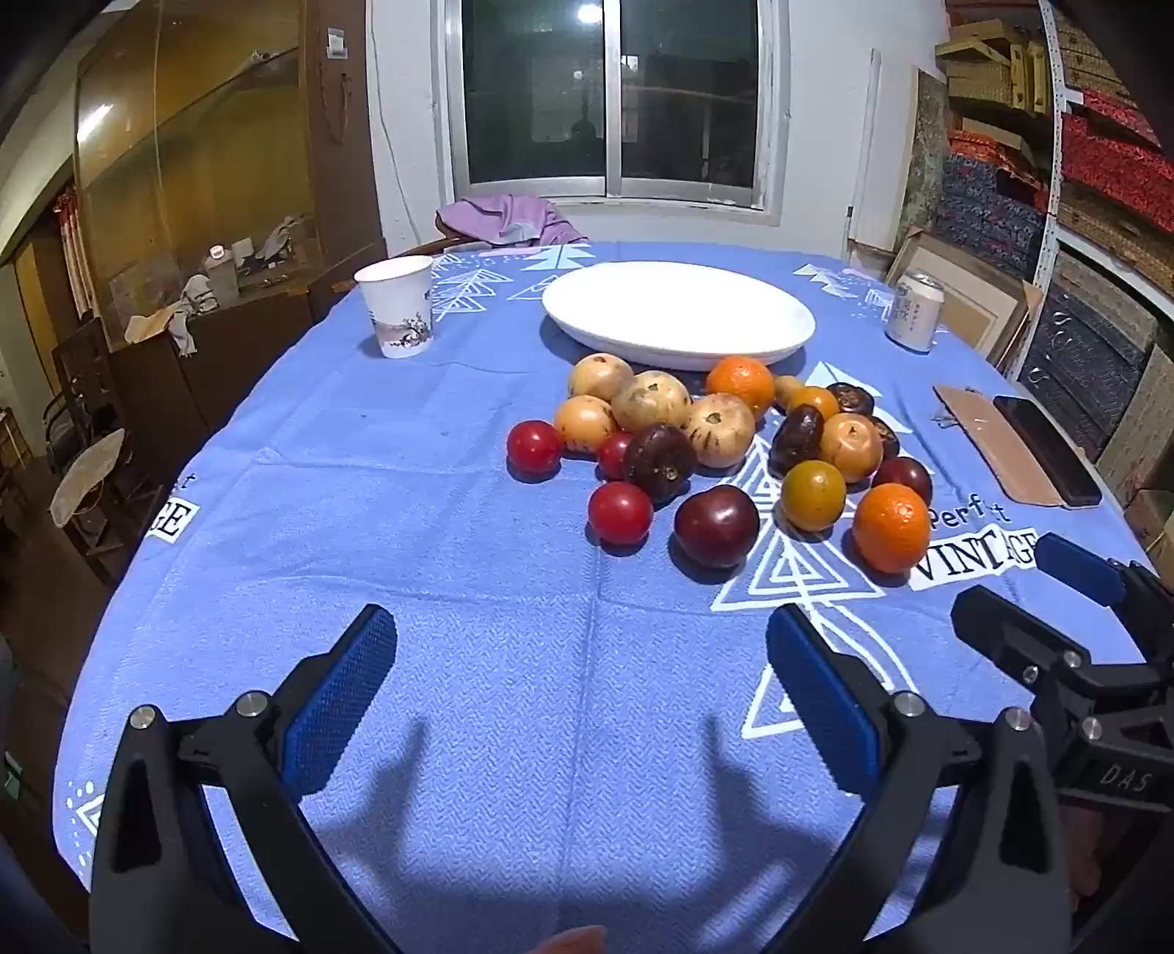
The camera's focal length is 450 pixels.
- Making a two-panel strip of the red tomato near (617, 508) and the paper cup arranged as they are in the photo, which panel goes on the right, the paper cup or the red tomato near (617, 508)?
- the red tomato
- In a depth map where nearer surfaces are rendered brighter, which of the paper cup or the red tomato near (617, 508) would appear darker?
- the paper cup
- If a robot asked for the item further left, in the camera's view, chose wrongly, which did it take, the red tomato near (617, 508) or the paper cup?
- the red tomato
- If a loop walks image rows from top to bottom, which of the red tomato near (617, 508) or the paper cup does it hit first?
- the paper cup
